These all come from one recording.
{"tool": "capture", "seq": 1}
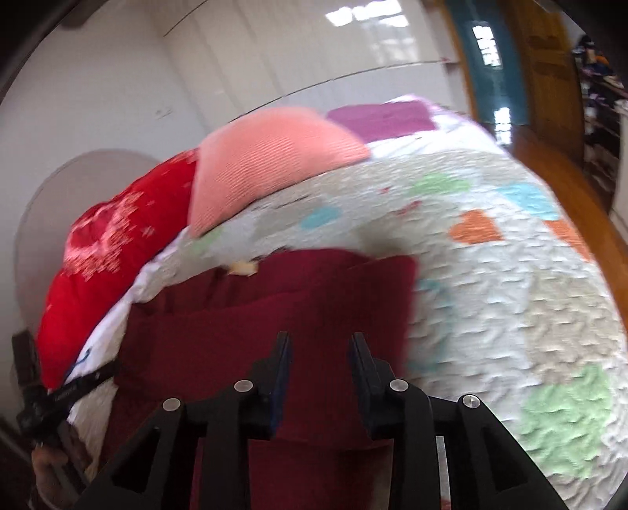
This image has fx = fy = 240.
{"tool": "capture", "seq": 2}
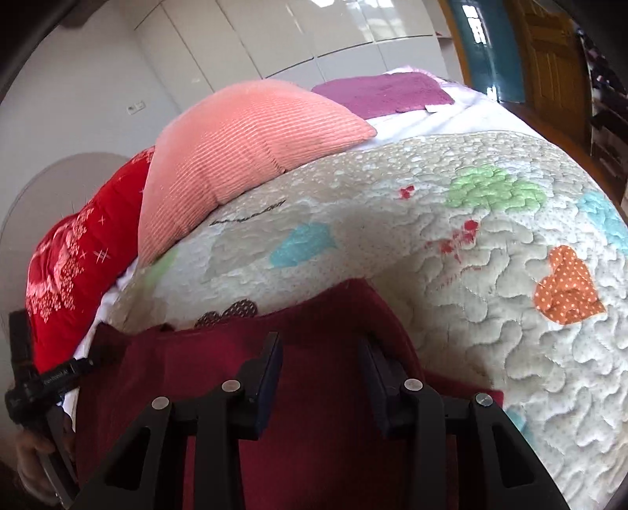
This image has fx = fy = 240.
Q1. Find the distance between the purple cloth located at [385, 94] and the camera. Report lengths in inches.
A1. 15.3 in

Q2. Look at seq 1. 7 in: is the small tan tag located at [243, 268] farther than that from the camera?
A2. yes

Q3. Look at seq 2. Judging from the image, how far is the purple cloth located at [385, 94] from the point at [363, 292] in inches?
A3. 19.2 in

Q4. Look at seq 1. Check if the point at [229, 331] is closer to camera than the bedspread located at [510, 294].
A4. no

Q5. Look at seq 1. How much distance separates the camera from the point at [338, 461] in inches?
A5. 4.8 in

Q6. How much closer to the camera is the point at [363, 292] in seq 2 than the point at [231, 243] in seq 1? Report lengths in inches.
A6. 10.7 in

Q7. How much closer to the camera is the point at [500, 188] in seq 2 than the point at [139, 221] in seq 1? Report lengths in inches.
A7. 13.6 in

